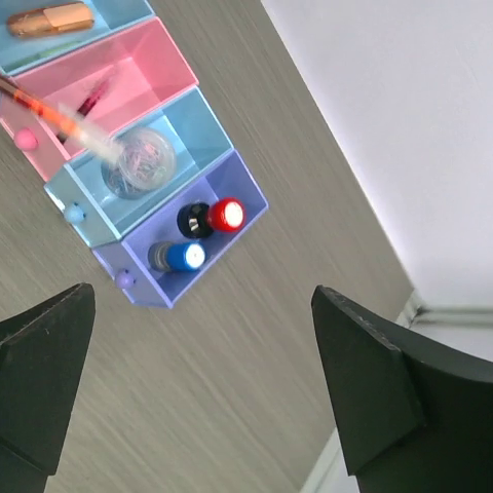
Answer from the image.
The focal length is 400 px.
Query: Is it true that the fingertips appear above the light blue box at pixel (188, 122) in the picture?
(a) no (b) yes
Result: a
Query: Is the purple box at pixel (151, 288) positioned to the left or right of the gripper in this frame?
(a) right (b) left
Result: b
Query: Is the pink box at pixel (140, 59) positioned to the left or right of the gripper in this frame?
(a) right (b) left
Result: b
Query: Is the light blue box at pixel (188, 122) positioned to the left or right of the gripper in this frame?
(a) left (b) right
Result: a
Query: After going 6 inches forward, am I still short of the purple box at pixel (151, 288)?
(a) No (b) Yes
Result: a
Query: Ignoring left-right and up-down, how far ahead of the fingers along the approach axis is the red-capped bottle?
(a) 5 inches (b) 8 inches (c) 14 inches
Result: b
